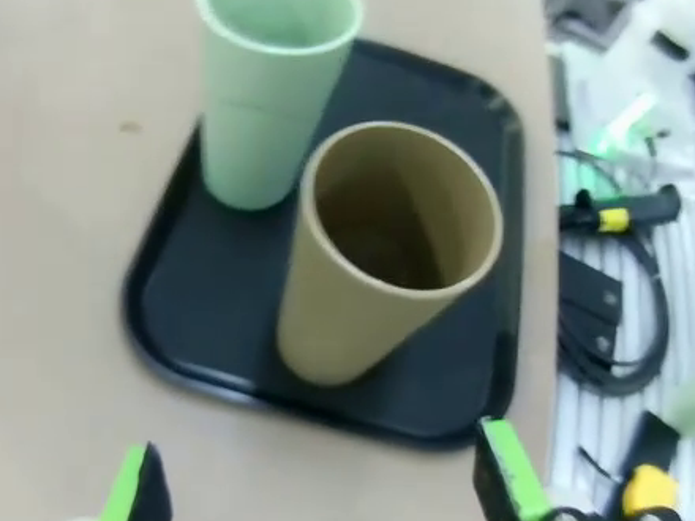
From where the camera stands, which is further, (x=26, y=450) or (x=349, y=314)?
(x=26, y=450)

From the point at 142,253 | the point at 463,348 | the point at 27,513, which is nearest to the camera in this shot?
the point at 27,513

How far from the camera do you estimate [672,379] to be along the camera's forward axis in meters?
0.60

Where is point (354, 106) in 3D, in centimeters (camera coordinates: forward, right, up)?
(46.7, 0.7, 12.7)

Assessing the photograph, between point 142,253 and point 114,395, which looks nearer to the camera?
point 114,395

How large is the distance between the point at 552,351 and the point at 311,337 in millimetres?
209

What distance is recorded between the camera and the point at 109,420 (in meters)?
0.31

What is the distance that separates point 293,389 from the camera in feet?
1.13

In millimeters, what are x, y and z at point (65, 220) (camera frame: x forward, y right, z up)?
(360, -192, 27)

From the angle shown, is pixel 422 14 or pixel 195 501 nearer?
pixel 195 501

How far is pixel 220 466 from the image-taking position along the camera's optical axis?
0.31 metres

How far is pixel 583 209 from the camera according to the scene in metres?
0.63

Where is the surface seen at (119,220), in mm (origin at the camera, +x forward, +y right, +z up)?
(371, -155, 27)

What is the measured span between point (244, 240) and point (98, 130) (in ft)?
0.48

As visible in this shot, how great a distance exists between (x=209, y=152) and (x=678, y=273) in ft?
2.06

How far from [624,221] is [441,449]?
0.43m

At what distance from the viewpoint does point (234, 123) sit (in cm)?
31.1

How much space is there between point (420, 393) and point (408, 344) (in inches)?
1.34

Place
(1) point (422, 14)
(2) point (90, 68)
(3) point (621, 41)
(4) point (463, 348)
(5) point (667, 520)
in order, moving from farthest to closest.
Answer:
(3) point (621, 41) > (1) point (422, 14) > (2) point (90, 68) > (4) point (463, 348) > (5) point (667, 520)

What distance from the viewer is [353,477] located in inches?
12.98

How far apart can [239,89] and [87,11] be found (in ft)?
0.94

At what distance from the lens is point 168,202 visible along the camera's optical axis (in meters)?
0.37

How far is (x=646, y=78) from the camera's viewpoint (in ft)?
2.19
